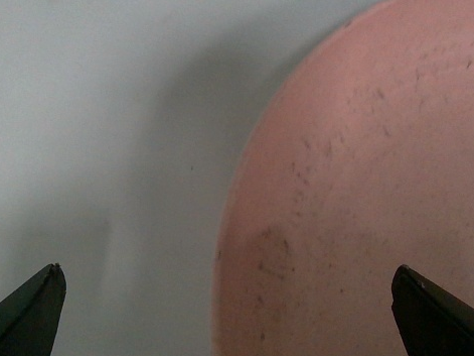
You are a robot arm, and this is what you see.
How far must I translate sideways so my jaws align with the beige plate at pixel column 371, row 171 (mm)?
56 to the right

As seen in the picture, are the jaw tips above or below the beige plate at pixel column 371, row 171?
below

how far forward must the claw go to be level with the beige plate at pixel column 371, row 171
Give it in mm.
44

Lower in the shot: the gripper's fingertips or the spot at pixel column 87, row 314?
the spot at pixel column 87, row 314

